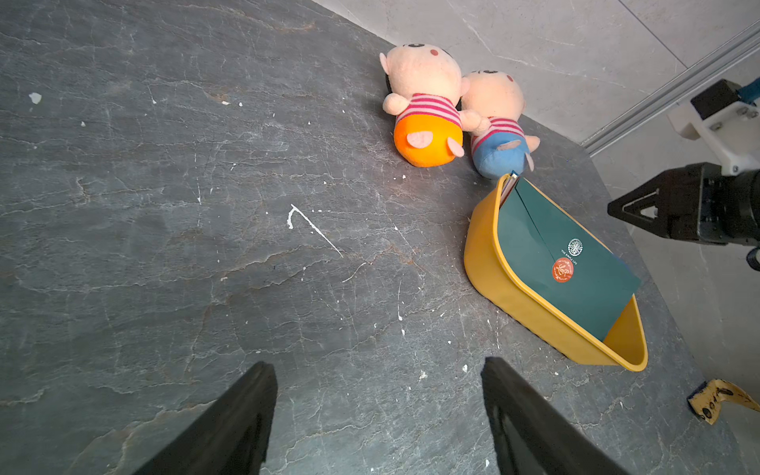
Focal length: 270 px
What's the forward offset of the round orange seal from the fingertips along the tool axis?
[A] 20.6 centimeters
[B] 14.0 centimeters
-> [A] 20.6 centimeters
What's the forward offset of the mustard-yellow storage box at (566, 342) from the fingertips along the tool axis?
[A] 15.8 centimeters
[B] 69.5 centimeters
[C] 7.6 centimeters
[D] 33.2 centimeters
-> [A] 15.8 centimeters
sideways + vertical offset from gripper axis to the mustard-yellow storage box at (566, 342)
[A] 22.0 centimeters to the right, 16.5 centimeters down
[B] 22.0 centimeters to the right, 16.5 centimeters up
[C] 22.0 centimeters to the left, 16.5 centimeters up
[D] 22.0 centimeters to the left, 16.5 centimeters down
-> [A] 22.0 centimeters to the right, 16.5 centimeters down
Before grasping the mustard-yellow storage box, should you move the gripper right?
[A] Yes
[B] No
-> [A] Yes
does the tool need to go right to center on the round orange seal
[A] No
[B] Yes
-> [B] Yes
